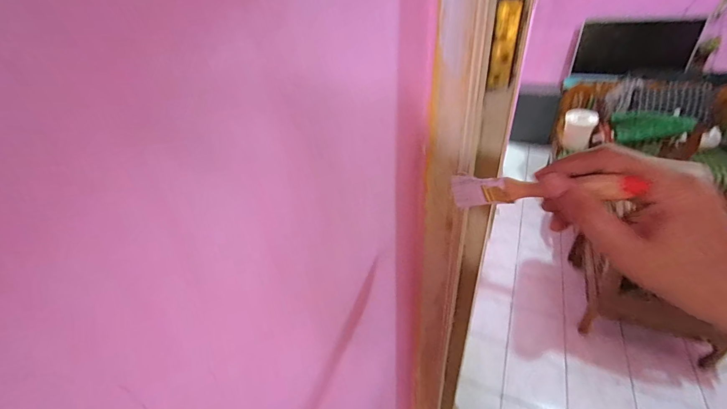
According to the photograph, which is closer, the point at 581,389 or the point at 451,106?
the point at 451,106

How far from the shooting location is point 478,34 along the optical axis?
0.981ft

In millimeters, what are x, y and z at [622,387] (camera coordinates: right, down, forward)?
(1348, 954, 1641)

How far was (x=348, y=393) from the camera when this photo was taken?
1.057 ft

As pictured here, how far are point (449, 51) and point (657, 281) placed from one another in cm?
25.1

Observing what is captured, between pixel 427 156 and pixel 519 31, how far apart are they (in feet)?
0.592

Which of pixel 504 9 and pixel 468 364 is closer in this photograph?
pixel 504 9

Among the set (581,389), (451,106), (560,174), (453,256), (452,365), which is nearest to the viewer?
(560,174)

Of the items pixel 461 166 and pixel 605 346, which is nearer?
pixel 461 166

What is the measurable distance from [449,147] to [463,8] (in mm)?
140

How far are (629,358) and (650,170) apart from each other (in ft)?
7.148

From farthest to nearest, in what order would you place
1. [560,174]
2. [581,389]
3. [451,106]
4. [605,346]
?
[605,346] > [581,389] > [451,106] > [560,174]

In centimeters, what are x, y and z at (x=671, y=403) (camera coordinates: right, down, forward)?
(151.9, 98.3, 155.6)

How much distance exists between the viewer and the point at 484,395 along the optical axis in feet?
5.705

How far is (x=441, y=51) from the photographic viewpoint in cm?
31.5

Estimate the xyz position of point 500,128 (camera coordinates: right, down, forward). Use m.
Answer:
(0.193, -0.107, 0.442)

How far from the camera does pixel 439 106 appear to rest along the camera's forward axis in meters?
0.347

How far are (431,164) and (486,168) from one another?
13.7 cm

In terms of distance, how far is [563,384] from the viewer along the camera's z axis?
5.797 feet

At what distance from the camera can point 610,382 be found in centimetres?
165.9

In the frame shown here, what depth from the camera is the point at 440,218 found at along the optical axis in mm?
433

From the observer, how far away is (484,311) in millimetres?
1990

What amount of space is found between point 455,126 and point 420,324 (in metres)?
0.365
